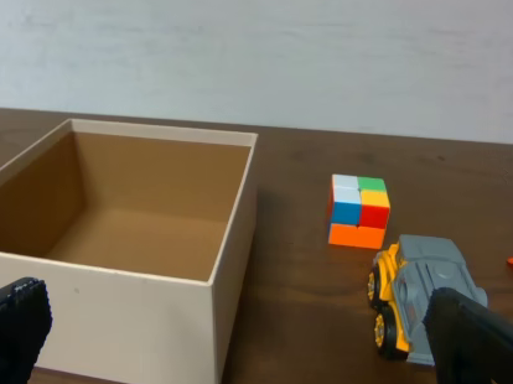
How wide must the gripper open to fit around the colour cube near column 357, row 200? A rough figure will do.
Answer: Something like 5 centimeters.
